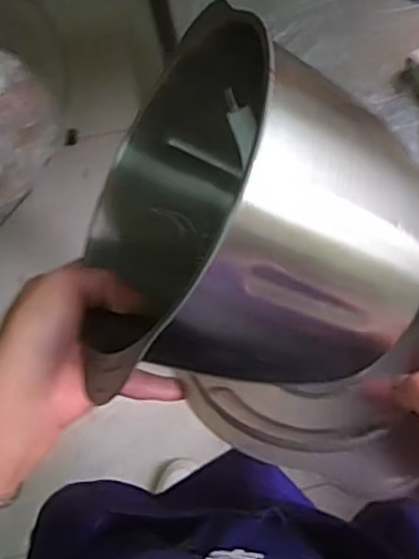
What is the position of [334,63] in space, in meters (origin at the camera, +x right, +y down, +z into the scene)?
(0.117, -0.203, 0.576)

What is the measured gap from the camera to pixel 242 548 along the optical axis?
1.245 feet

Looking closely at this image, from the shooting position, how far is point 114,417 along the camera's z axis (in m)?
1.314

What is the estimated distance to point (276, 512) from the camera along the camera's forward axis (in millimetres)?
426

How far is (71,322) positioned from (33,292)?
0.083ft

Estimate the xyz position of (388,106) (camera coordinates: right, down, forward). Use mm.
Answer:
(160, -155, 554)

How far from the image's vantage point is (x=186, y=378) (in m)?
0.422

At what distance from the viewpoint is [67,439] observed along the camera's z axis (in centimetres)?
127.0

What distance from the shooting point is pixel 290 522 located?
431 millimetres

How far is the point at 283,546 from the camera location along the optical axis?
0.390 metres

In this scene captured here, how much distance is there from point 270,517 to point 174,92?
10.35 inches

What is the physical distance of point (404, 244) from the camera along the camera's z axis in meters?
0.320

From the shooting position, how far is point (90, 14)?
1039mm

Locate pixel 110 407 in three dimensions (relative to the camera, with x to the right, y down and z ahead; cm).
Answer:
(-18.5, 22.9, 129.8)

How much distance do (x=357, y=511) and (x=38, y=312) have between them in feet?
1.813
